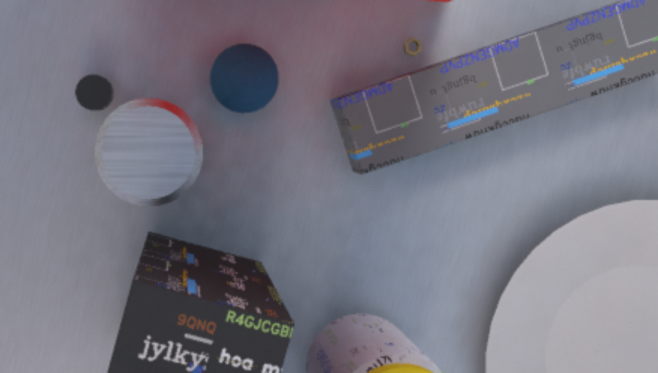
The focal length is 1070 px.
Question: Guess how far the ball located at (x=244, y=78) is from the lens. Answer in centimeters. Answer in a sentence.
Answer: Looking through the camera, the ball located at (x=244, y=78) is about 61.2 cm away.

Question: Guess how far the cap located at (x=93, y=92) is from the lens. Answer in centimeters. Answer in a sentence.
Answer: Looking through the camera, the cap located at (x=93, y=92) is about 62.0 cm away.

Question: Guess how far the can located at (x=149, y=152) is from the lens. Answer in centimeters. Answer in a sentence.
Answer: Looking through the camera, the can located at (x=149, y=152) is about 51.5 cm away.

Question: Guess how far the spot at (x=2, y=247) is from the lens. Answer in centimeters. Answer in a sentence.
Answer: Looking through the camera, the spot at (x=2, y=247) is about 63.9 cm away.

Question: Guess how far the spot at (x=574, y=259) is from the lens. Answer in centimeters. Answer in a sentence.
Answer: Looking through the camera, the spot at (x=574, y=259) is about 67.5 cm away.

